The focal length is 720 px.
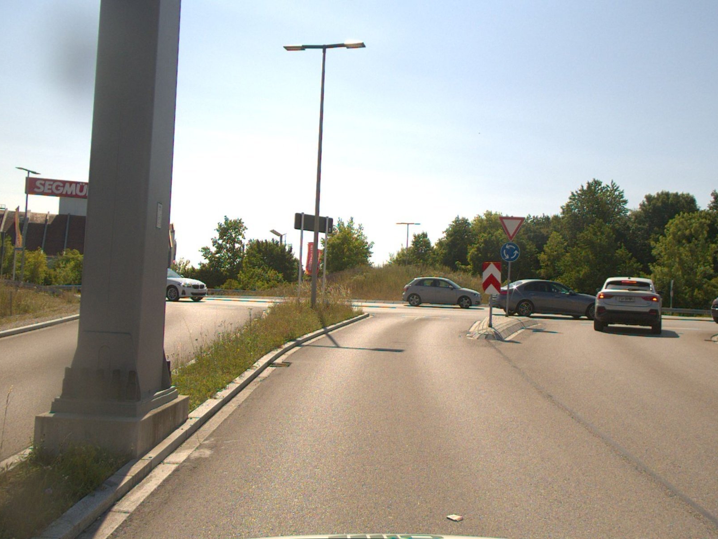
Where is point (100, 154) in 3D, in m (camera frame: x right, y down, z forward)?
(-2.12, -0.90, 5.90)

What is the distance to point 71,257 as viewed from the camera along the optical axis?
2701 inches

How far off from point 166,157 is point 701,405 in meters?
6.59

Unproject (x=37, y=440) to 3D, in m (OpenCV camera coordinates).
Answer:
(-2.38, 1.21, 5.34)

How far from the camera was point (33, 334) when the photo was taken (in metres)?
14.7

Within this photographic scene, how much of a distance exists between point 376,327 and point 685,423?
12.0 metres

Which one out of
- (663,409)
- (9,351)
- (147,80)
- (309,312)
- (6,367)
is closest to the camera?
(147,80)

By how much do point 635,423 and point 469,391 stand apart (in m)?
2.27

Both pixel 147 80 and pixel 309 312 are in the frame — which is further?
pixel 309 312

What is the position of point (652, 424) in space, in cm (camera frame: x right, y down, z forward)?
(297, 150, 739)

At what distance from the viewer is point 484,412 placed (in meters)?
7.91

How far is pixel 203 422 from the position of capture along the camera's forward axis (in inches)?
272

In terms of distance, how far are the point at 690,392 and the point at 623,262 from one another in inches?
2697

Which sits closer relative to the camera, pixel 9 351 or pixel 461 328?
pixel 9 351

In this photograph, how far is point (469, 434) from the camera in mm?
6897

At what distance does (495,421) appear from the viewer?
7.46 m

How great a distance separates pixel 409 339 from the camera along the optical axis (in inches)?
634

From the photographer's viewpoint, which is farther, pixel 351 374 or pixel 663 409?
pixel 351 374

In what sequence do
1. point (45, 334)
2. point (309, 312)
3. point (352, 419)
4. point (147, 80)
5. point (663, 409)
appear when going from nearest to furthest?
point (147, 80) < point (352, 419) < point (663, 409) < point (45, 334) < point (309, 312)

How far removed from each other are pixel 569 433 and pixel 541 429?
27 centimetres

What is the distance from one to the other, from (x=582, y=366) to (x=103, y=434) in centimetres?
864

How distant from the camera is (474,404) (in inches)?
327

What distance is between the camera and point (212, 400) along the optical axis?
7.78 meters
